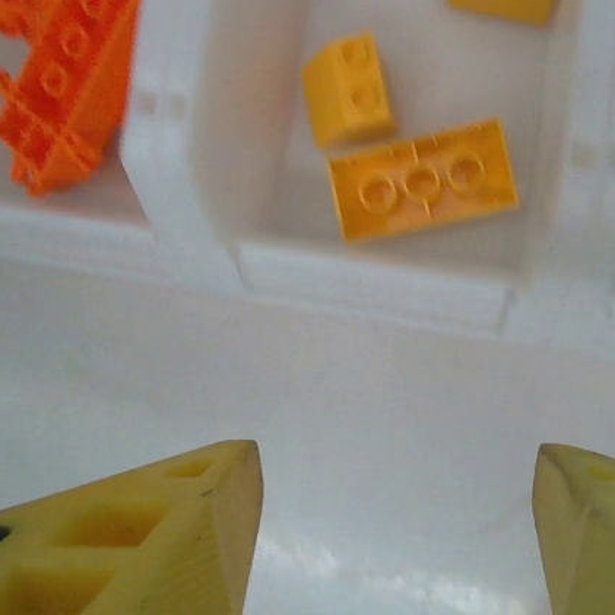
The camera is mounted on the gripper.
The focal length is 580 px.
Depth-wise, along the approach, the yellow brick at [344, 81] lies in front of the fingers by 0.137 meters.
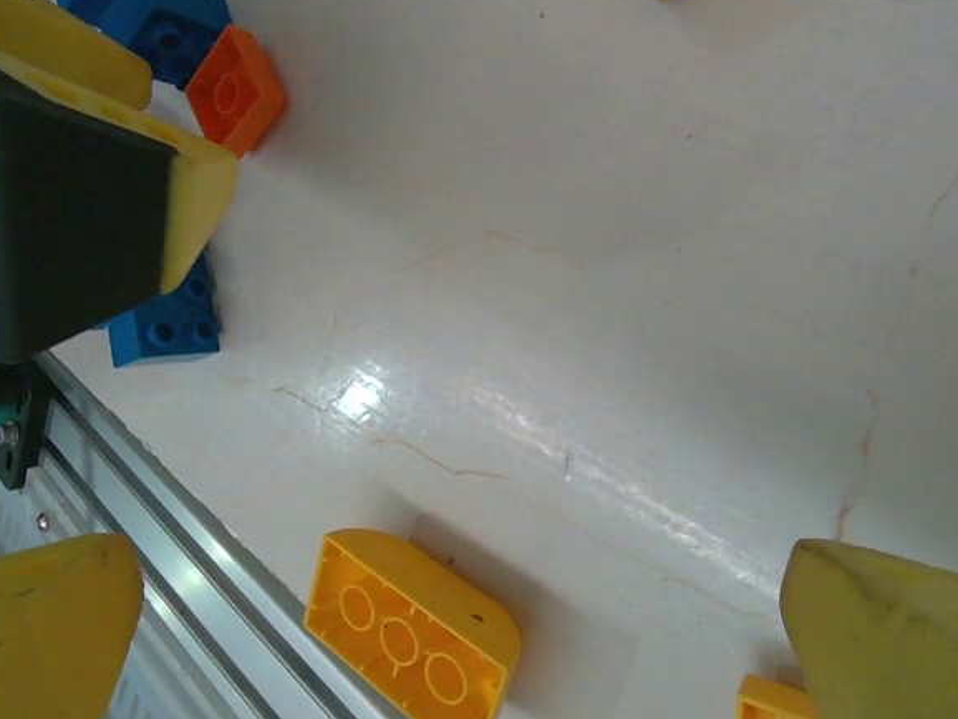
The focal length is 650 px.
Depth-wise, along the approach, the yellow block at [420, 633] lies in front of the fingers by 0.046 meters.
